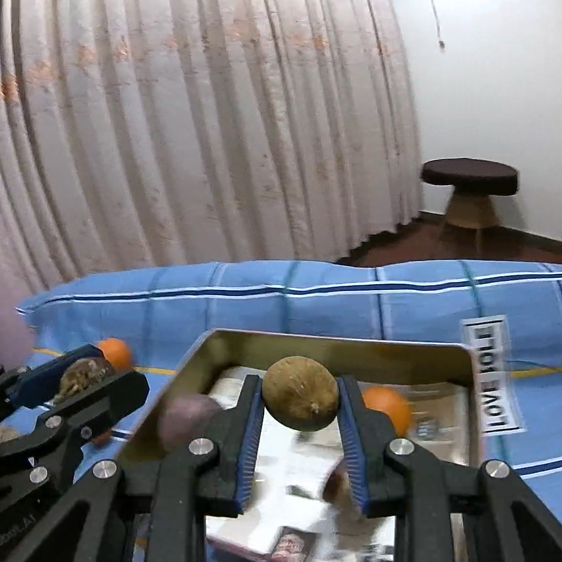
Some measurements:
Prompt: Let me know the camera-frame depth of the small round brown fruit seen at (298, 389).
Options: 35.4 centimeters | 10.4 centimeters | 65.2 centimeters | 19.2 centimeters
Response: 10.4 centimeters

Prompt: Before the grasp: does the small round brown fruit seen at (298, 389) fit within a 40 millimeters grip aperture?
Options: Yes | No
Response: Yes

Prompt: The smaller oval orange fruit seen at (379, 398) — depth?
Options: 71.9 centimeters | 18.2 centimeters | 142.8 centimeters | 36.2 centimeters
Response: 18.2 centimeters

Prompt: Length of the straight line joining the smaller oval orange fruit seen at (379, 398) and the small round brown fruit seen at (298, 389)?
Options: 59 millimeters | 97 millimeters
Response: 97 millimeters

